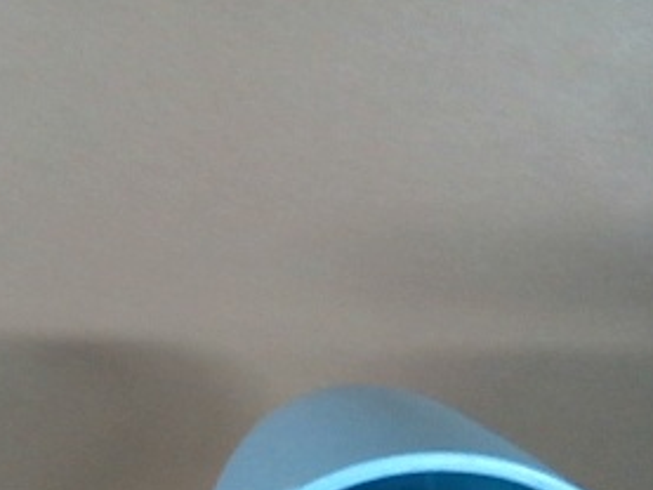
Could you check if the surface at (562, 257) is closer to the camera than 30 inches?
Yes

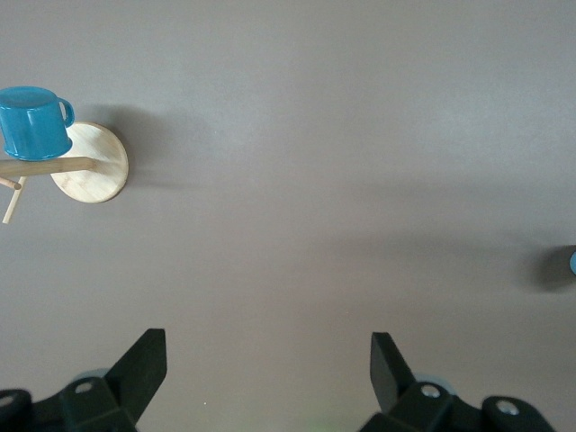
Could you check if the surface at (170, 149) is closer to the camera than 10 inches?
No

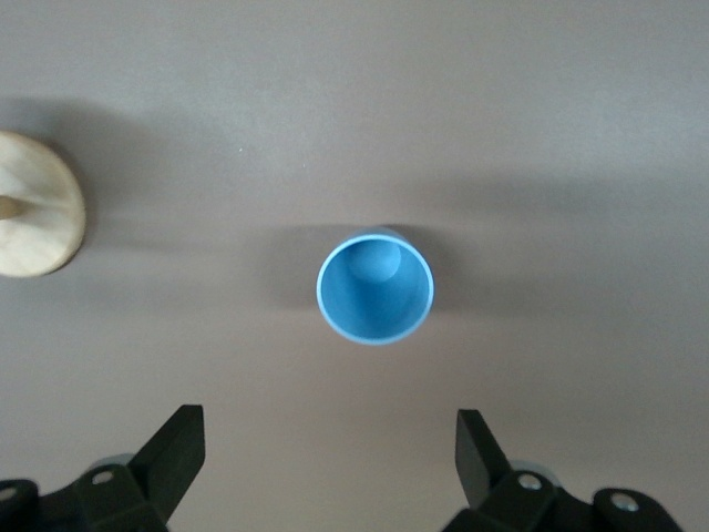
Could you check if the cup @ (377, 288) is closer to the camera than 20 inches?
Yes

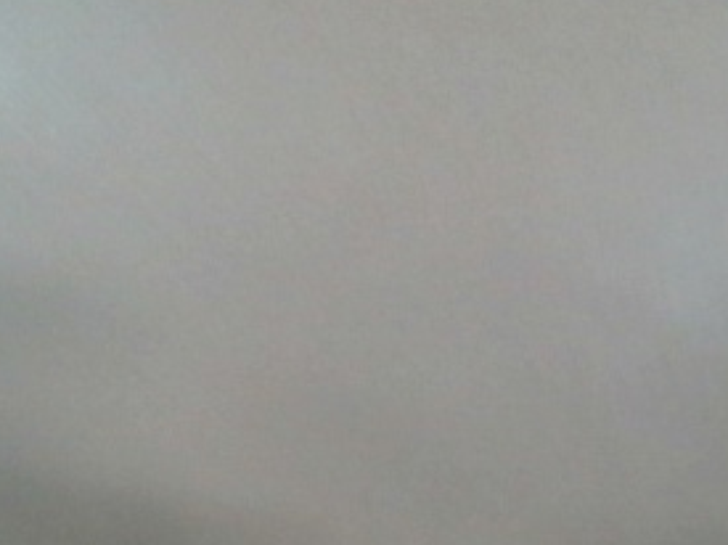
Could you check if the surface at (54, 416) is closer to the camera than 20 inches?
Yes

